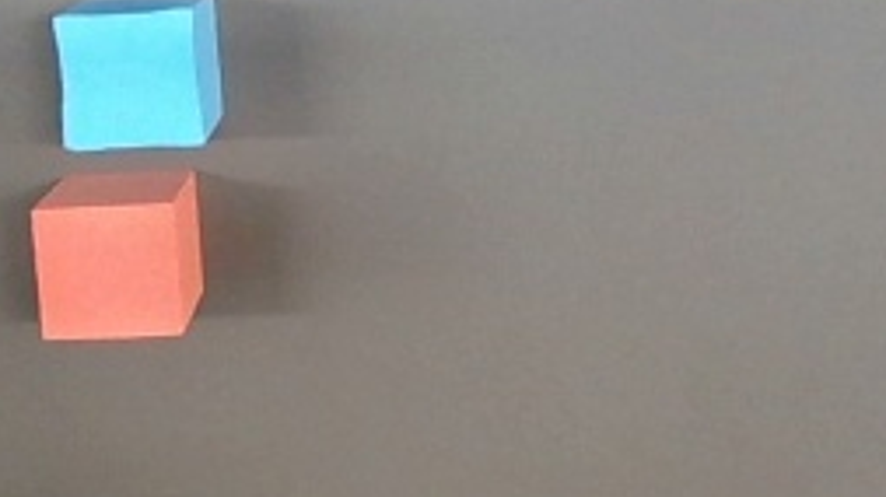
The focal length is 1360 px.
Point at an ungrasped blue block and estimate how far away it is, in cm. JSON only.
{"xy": [138, 57], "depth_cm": 57.6}
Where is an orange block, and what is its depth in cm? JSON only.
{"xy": [117, 232], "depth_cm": 58.3}
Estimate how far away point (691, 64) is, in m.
0.635
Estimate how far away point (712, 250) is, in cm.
65.1
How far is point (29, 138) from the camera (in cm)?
63.7
